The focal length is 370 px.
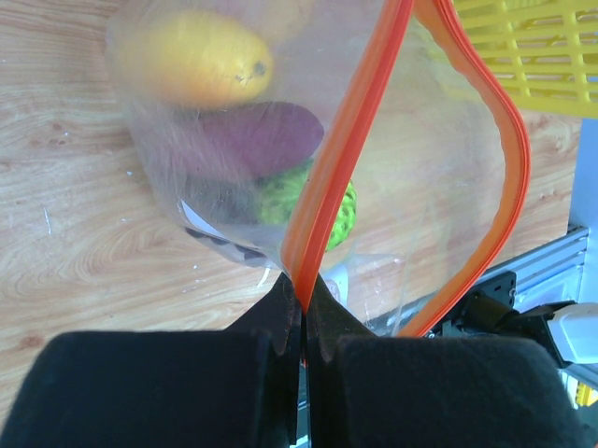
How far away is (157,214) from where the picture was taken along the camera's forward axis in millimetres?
315

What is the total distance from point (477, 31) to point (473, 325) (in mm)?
376

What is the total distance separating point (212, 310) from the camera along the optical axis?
0.363 meters

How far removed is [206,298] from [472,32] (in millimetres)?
345

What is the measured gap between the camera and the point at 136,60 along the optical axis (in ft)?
0.843

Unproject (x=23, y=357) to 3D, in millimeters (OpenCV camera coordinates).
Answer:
(-232, 108, 297)

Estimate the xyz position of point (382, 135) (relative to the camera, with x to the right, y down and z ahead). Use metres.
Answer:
(0.085, -0.100, 0.398)

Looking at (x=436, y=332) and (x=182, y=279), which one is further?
(x=436, y=332)

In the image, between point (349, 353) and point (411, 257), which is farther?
point (411, 257)

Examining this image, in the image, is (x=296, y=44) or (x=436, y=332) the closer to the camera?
(x=296, y=44)

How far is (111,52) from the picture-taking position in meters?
0.269

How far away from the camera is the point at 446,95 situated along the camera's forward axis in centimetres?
42.3

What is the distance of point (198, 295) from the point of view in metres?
0.352

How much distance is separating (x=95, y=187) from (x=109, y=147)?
0.111 ft

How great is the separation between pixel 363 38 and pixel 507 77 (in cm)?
13.6

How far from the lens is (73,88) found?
0.264 m

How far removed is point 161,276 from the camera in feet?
1.085
